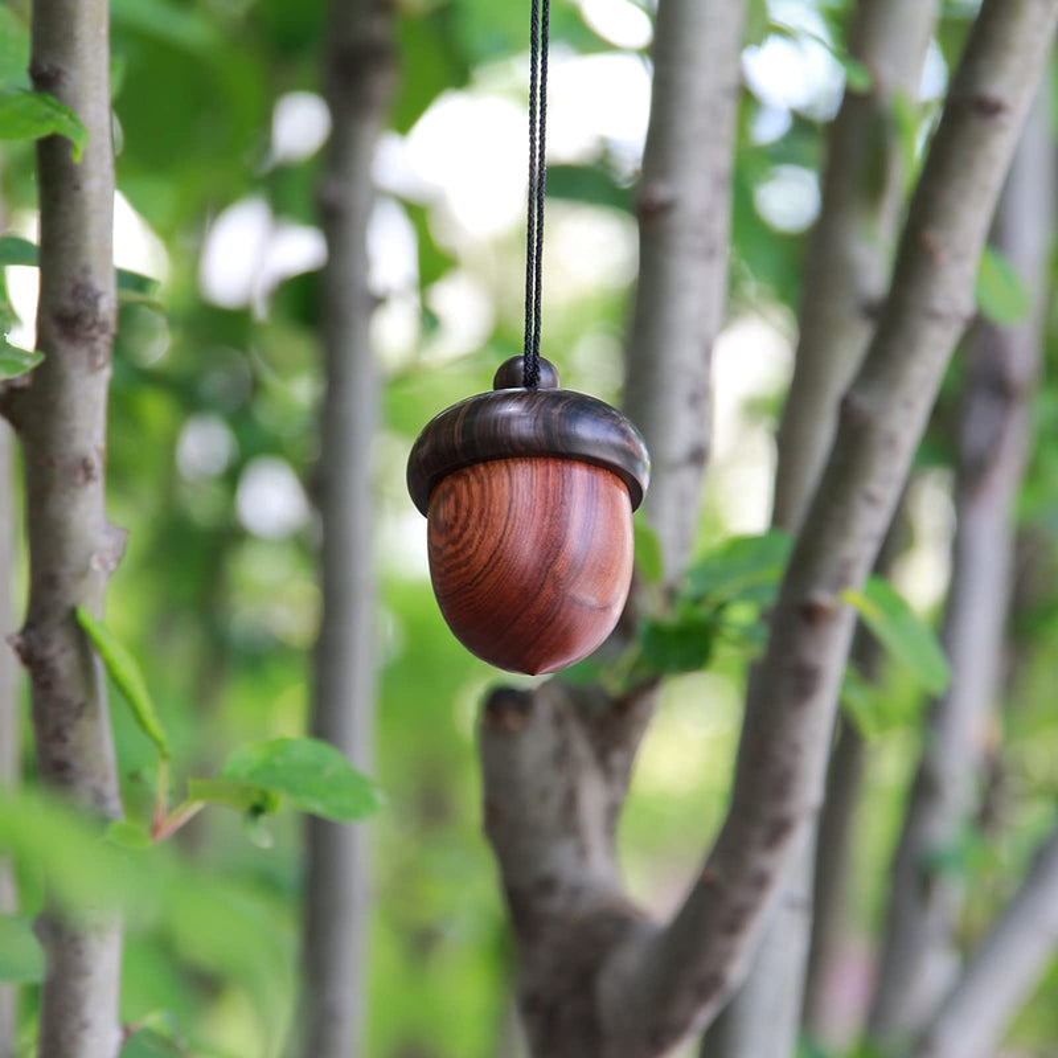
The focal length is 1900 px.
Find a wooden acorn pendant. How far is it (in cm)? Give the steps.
Location: (529, 517)
Edge pixels: (519, 356), (534, 673)
Size in the image = √((534 - 519)² + (673 - 356)²) = 317 px
Real size ≈ 4.5 cm
Depth = focal length × real size / size in the image = 1900 × 4.5 / 317 = 27.0 cm
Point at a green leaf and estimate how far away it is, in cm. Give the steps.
Location: (307, 776)
Edge pixels: (233, 751), (381, 802)
Size in the image = √((381 - 233)² + (802 - 751)²) = 157 px
Real size ≈ 2.4 cm
Depth = focal length × real size / size in the image = 1900 × 2.4 / 157 = 29.0 cm
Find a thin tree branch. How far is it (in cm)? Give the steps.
Location: (970, 609)
Edge pixels: (897, 1038), (1042, 106)
Size in the image = √((1042 - 897)² + (1038 - 106)²) = 943 px
Real size ≈ 25.3 cm
Depth = focal length × real size / size in the image = 1900 × 25.3 / 943 = 51.0 cm
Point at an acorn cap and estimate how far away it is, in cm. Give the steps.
Location: (527, 433)
Edge pixels: (415, 441), (638, 430)
Size in the image = √((638 - 415)² + (441 - 430)²) = 223 px
Real size ≈ 3.1 cm
Depth = focal length × real size / size in the image = 1900 × 3.1 / 223 = 26.4 cm
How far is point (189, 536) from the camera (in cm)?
60.1
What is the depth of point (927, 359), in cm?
31.5
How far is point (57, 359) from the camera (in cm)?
27.1
